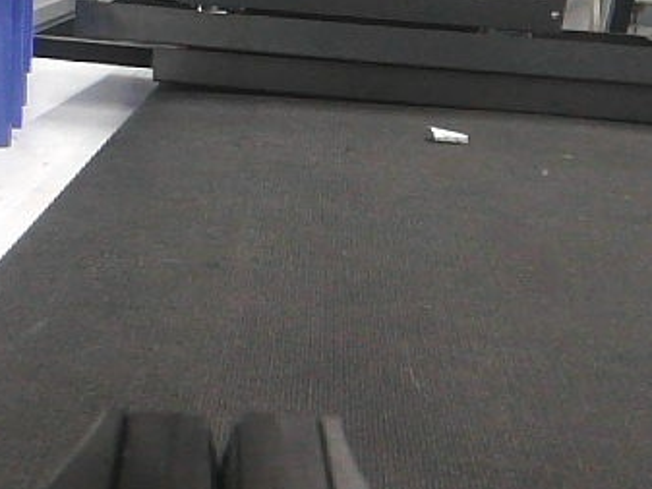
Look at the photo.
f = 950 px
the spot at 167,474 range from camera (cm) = 9.8
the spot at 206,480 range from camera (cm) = 9.8
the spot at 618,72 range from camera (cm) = 107.0
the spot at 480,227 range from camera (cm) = 69.6
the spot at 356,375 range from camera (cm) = 46.0
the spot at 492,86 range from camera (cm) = 108.0
